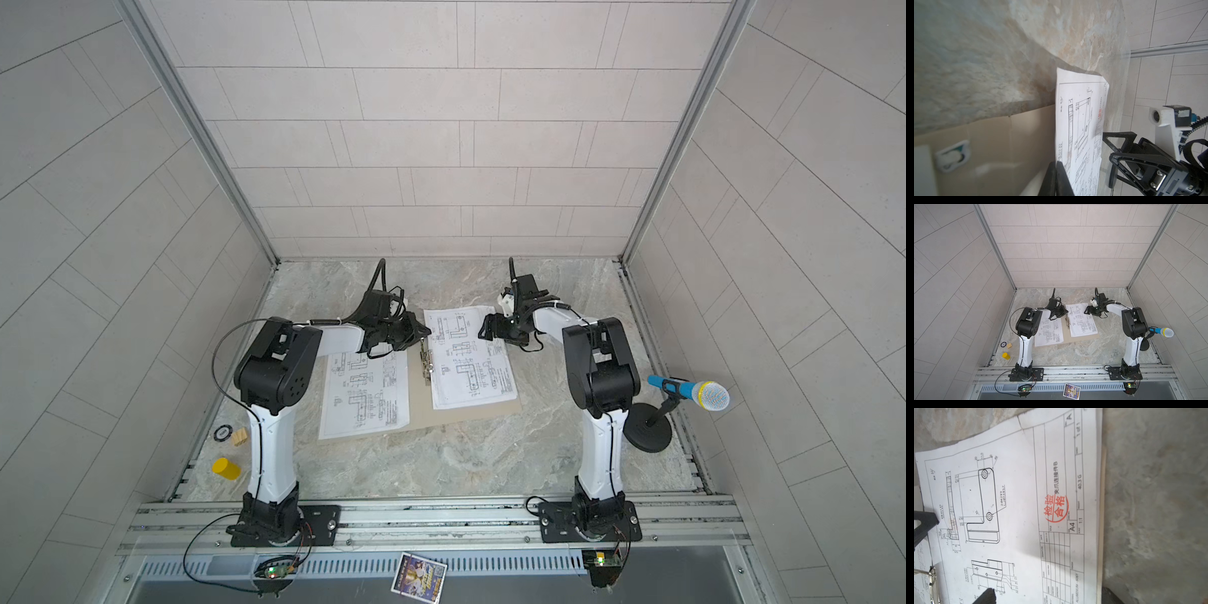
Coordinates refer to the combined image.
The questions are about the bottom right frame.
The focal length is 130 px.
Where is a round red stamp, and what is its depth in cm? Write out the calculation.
Position in the image: (1057, 509)
Edge pixels: (1044, 507), (1068, 509)
Size in the image = sqrt((1068 - 1044)^2 + (509 - 507)^2) = 24 px
Real size: about 2.0 cm
Depth = focal length * real size / size in the image = 130 * 2.0 / 24 = 10.8 cm
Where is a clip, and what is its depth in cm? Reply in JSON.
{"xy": [935, 591], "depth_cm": 22.7}
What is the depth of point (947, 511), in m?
0.18
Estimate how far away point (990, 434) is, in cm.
13.0
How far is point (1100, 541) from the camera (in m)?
0.09
